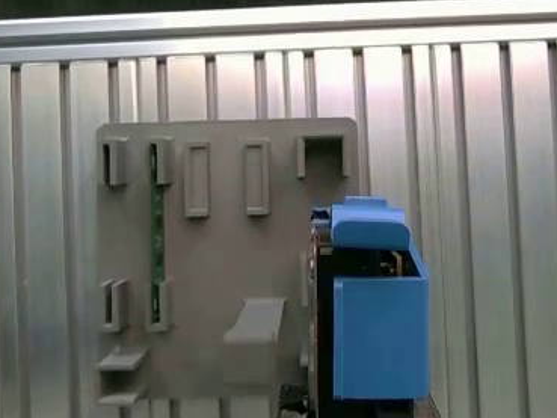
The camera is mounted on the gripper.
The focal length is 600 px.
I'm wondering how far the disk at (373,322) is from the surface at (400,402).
The distance is about 0.8 inches.
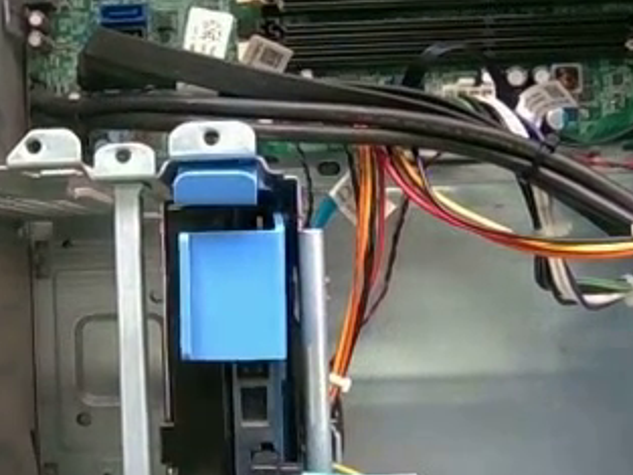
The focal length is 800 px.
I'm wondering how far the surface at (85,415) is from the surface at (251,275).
The distance is about 7.0 inches.
